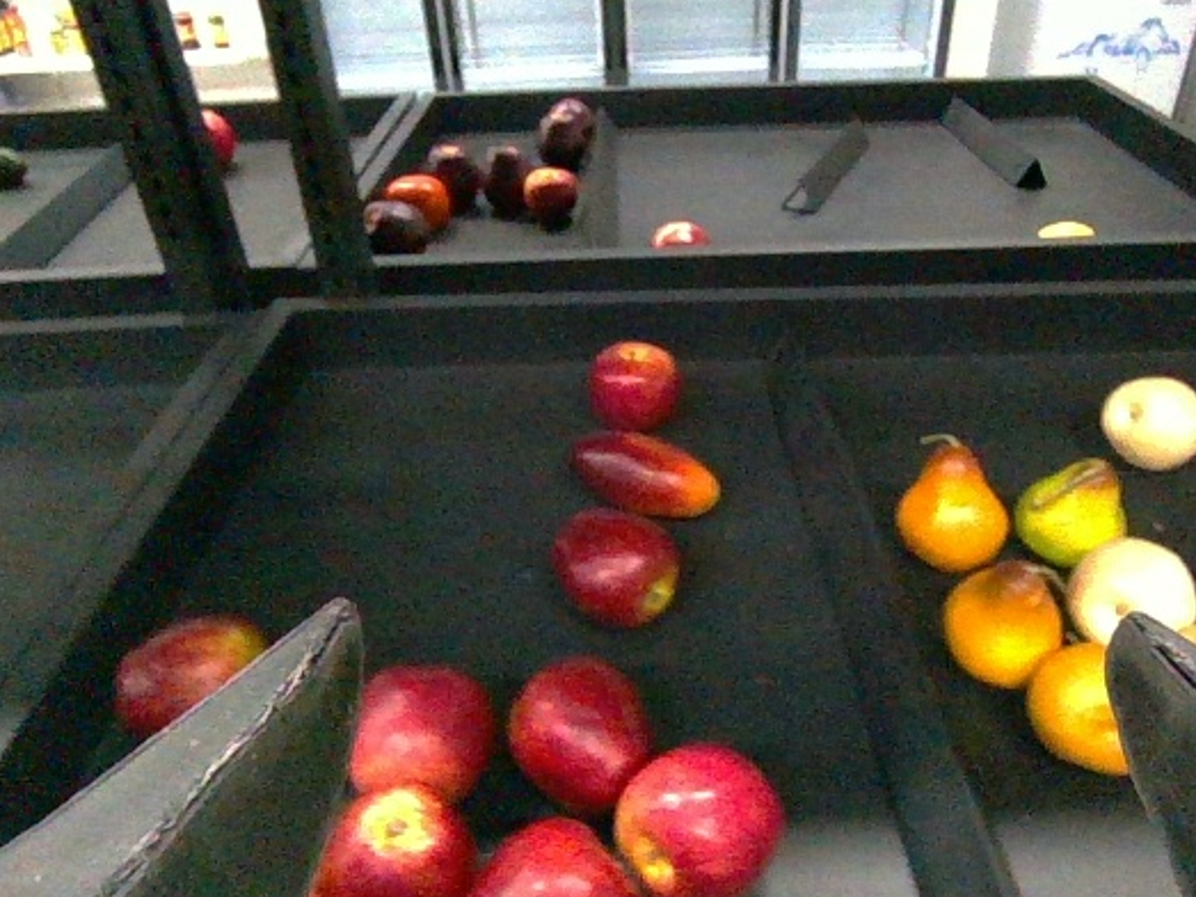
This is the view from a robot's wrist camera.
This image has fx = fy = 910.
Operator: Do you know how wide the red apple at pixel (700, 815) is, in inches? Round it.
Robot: approximately 3 in
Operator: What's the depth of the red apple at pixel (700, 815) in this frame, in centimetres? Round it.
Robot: approximately 45 cm
